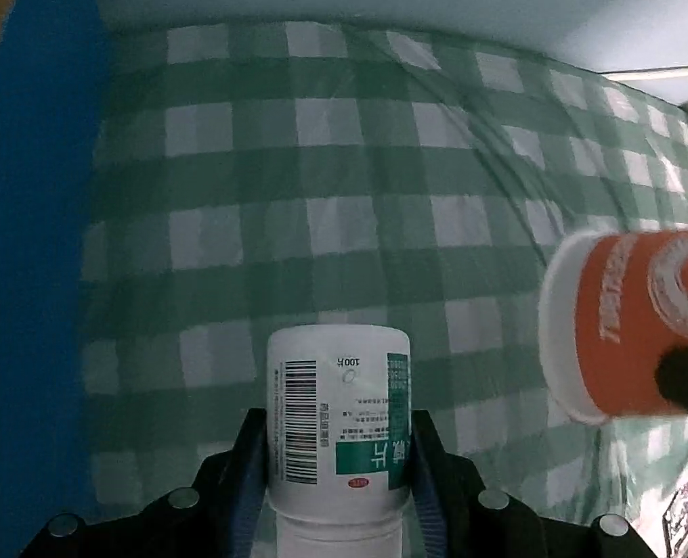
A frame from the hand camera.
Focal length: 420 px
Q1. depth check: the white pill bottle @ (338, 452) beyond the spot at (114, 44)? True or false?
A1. false

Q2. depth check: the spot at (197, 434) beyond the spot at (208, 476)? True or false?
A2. true

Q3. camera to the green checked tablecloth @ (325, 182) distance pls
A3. 7.3 in

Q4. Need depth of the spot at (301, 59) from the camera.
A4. 7.5 in

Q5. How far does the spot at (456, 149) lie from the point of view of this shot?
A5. 7.9 in

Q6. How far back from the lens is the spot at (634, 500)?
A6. 8.1 in

